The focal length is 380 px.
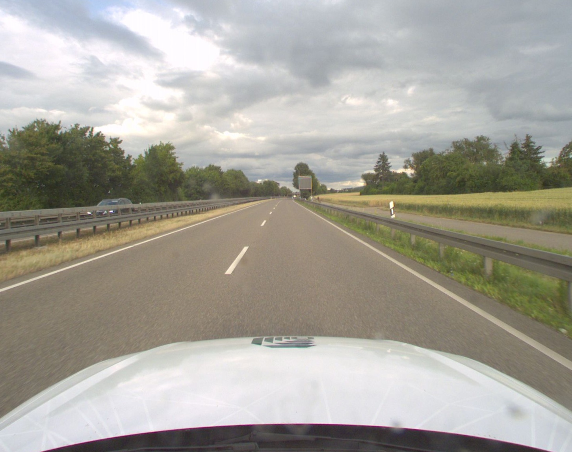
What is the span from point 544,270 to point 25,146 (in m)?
34.6

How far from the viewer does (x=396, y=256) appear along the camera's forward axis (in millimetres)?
9311

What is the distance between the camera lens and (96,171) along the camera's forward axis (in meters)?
39.3

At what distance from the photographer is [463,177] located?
7497 cm

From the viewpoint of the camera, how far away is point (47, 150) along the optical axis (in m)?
31.2

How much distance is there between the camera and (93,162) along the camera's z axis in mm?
39494

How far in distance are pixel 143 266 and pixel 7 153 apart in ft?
88.6

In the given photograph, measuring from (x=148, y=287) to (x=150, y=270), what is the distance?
5.07 ft

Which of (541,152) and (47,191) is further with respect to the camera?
(541,152)

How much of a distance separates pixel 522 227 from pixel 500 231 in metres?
1.64

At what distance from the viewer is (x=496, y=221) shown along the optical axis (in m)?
21.2

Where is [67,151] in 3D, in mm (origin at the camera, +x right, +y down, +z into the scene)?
(-20275, -6833, 34375)

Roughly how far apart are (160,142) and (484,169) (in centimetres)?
5844

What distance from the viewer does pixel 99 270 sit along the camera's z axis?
8.10 m

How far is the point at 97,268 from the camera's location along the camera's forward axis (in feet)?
26.8

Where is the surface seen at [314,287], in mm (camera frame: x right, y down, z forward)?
(454, 982, 6454)

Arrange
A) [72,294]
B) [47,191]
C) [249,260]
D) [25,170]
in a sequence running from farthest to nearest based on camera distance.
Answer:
[47,191]
[25,170]
[249,260]
[72,294]

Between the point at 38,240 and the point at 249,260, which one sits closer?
the point at 249,260

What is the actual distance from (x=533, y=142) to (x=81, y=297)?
239 ft

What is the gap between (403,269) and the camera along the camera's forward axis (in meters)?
7.71

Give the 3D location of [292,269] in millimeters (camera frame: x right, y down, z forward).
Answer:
(116, 852, 7941)

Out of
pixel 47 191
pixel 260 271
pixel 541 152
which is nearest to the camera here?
pixel 260 271
